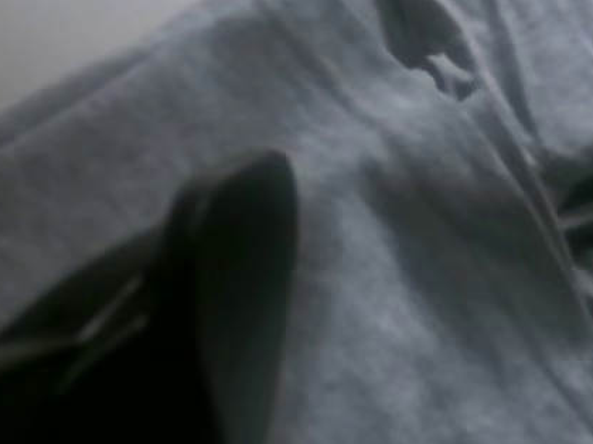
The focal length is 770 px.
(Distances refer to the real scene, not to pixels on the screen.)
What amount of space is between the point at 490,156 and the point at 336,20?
2.37 inches

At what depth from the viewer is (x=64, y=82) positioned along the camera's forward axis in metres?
0.219

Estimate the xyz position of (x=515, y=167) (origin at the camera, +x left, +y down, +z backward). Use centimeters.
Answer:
(-6.2, -1.6, -21.0)

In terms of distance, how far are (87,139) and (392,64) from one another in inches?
3.31

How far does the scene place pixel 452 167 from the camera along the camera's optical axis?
21.4cm

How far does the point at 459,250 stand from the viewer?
0.216 metres

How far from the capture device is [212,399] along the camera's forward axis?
95 millimetres

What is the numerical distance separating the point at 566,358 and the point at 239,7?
13.8 centimetres

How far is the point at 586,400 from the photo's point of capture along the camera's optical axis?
0.217 m

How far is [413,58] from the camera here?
226mm

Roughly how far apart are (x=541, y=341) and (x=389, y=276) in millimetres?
50

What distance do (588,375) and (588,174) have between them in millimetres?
61

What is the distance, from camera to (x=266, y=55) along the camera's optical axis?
0.736 ft

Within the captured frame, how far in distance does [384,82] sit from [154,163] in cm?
6.6

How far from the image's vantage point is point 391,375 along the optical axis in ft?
0.687

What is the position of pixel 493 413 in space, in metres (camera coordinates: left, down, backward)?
(-0.056, 0.055, -0.212)

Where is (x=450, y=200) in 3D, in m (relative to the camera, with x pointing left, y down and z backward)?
(-0.044, -0.006, -0.215)

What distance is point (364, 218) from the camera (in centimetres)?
21.6
